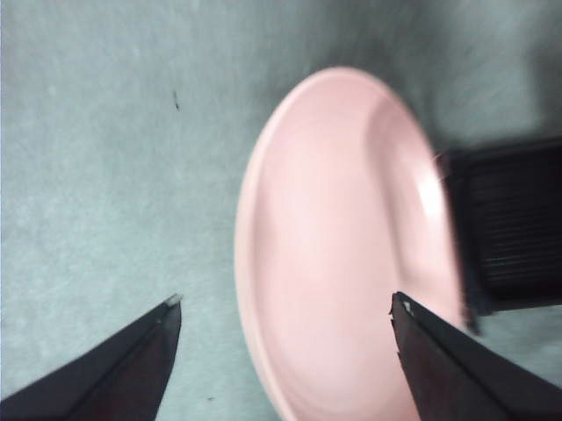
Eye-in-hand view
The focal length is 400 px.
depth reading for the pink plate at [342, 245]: 25.5 cm
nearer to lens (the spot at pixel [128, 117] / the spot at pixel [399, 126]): the spot at pixel [399, 126]
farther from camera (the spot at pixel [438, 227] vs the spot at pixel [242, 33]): the spot at pixel [242, 33]
